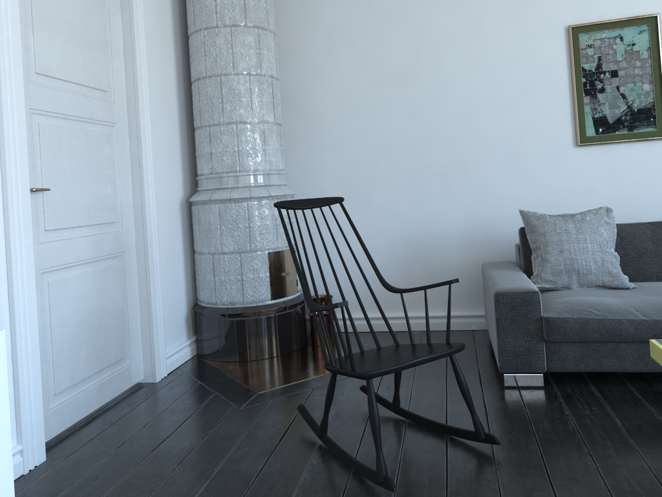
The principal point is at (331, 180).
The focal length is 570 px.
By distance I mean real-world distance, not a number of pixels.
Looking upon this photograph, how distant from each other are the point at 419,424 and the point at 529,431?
1.48 feet

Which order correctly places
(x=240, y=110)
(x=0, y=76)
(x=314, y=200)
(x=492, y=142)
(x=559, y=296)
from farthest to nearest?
1. (x=492, y=142)
2. (x=240, y=110)
3. (x=559, y=296)
4. (x=314, y=200)
5. (x=0, y=76)

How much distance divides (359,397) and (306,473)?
0.77 metres

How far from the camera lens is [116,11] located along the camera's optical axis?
10.7ft

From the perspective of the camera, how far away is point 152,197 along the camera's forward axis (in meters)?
3.37

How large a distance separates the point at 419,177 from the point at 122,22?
7.14 feet

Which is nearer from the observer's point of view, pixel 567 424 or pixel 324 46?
pixel 567 424

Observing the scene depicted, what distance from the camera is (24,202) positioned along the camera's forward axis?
2.34m

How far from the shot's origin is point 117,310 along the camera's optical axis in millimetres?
3082

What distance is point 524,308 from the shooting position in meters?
2.79

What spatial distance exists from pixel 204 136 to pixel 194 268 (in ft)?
3.00

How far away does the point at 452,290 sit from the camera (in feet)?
13.1

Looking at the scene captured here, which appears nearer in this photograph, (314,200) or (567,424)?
(567,424)

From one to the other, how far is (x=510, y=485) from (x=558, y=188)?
235 cm

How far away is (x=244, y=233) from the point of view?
3599 millimetres

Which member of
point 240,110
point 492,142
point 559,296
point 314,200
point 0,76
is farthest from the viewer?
point 492,142

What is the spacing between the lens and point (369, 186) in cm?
411

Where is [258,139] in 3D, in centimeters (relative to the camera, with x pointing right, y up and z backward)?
(-47, 27, -371)

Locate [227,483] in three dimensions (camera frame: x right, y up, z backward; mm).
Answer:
(-378, -1101, -2075)

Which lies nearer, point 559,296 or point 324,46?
point 559,296

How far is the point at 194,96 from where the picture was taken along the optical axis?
150 inches

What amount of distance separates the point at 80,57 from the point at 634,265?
10.8ft

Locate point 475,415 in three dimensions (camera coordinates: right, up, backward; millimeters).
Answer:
(562, -912, -2216)
